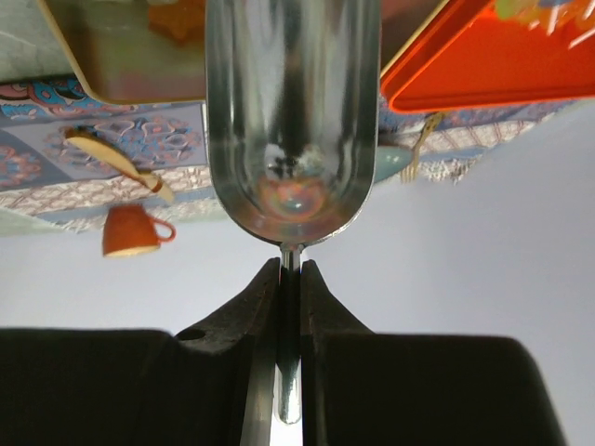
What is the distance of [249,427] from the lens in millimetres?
70

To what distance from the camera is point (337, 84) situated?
12.0cm

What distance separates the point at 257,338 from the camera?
0.070 meters

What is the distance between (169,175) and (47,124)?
0.466ft

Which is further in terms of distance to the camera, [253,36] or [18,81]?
[18,81]

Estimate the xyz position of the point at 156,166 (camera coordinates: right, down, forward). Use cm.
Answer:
(-13.5, -5.0, 33.2)

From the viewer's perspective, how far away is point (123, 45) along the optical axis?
0.438ft

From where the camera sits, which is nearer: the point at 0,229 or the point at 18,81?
the point at 18,81

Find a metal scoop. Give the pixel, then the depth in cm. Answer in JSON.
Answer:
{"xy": [293, 121], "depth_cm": 12.6}

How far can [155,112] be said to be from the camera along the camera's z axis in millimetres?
238

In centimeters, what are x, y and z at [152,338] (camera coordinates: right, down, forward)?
(-1.4, 1.1, 3.4)

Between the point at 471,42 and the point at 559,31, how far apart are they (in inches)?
2.76

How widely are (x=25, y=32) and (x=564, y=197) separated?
23.74 inches

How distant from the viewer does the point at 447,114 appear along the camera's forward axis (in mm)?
369

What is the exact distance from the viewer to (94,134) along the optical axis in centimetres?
24.8

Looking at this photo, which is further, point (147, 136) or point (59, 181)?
point (59, 181)

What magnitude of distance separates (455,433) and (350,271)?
0.751m

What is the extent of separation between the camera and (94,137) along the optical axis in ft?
0.816
